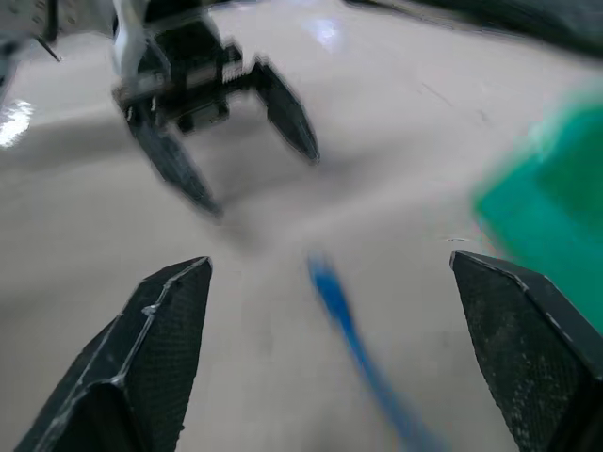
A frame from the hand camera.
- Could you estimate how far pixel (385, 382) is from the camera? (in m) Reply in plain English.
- From the lens, pixel (385, 382) is about 0.137 m away.
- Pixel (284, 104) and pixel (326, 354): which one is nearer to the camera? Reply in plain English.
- Between pixel (284, 104) and pixel (326, 354), the one more in the foreground is pixel (326, 354).
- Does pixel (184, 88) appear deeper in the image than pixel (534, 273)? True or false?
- True.
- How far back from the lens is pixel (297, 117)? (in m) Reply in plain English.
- The distance between the lens and pixel (297, 117) is 0.219 m.
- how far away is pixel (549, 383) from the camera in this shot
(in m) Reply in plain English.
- Seen from the camera, pixel (549, 383) lies at a depth of 0.062 m.
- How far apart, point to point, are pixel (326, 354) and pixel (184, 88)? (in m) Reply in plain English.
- The segment joining pixel (326, 354) and pixel (184, 88) has a length of 0.164 m.
